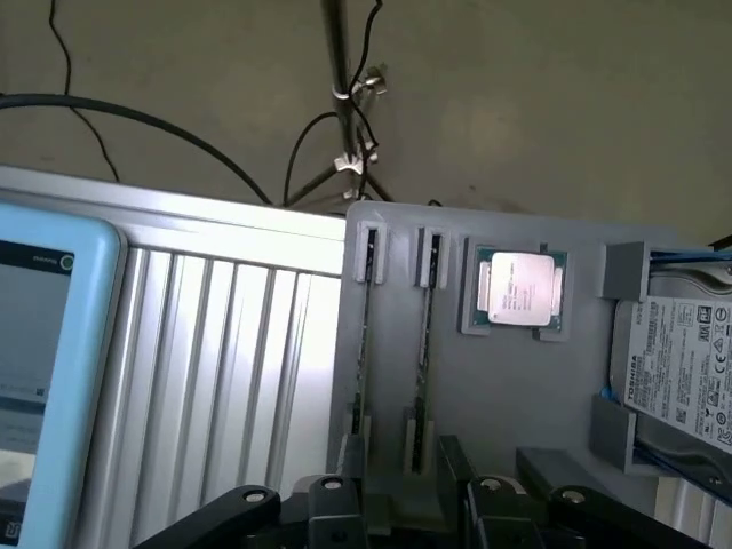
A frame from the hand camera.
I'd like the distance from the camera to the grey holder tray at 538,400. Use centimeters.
Maybe 27.9cm.
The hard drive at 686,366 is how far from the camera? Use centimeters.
Roughly 21.0cm from the viewpoint.
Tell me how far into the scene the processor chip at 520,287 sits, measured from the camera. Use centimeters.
26.4cm or so.
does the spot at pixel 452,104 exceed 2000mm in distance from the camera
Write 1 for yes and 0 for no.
0
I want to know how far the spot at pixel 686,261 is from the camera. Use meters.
The depth is 0.223m.
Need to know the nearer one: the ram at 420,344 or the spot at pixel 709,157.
the ram at 420,344
